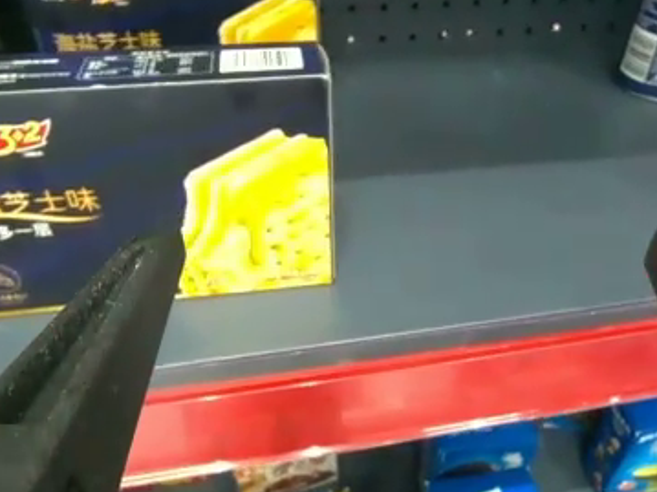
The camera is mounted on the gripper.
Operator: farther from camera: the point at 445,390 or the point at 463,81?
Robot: point at 463,81
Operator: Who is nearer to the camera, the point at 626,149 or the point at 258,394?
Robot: point at 258,394
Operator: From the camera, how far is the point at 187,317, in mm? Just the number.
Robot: 281
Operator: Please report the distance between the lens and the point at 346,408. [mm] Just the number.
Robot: 262
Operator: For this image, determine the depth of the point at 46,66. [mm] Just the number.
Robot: 233
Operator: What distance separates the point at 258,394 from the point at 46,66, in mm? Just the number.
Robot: 152
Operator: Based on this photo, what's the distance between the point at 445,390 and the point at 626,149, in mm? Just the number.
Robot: 228
